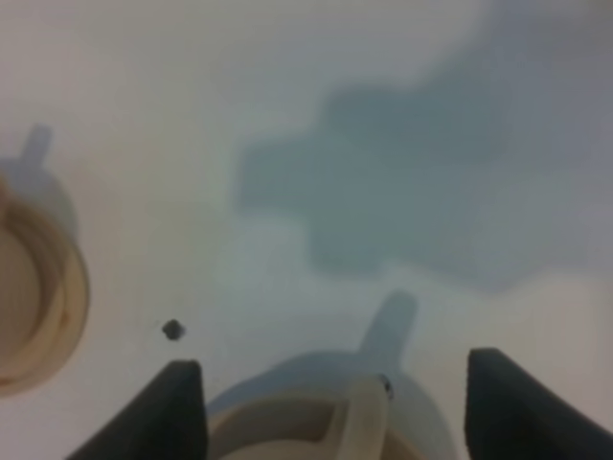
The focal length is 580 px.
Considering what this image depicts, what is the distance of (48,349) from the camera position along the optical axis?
21.0 centimetres

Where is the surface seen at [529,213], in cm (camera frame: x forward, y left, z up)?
(20.3, -7.8, 0.7)

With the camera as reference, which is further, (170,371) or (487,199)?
(487,199)

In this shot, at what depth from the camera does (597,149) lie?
0.663 ft

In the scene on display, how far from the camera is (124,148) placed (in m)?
0.21

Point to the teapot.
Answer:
[362,422]

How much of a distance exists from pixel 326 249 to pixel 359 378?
0.154ft

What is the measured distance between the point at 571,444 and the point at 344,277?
129 millimetres

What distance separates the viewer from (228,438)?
0.19m

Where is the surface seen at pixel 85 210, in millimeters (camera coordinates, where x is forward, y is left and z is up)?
(214, 81, 9)

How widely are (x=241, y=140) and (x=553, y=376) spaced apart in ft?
0.45

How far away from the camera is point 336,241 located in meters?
0.21

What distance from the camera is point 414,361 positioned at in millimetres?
205

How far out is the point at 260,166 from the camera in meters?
0.21

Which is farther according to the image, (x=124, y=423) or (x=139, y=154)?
(x=139, y=154)

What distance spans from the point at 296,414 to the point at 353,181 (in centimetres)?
8.4

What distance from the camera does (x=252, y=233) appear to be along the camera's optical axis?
21.0 cm
